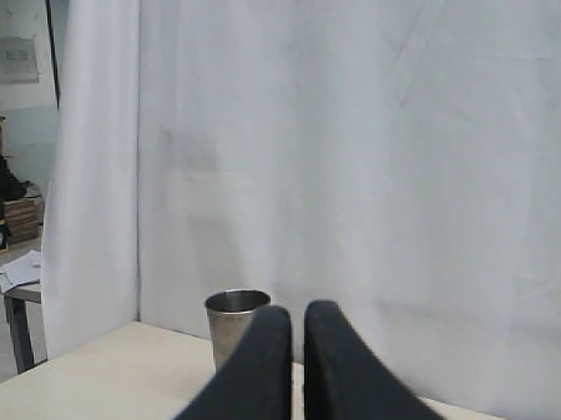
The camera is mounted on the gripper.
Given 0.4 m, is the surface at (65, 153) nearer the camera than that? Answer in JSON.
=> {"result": false}
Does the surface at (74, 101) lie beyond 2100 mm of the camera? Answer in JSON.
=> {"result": false}
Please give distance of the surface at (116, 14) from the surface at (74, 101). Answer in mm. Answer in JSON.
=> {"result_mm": 154}
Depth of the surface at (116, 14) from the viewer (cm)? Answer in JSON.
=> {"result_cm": 96}
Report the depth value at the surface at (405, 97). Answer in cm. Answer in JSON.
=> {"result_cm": 78}
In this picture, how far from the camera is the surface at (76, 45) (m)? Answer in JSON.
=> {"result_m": 0.93}
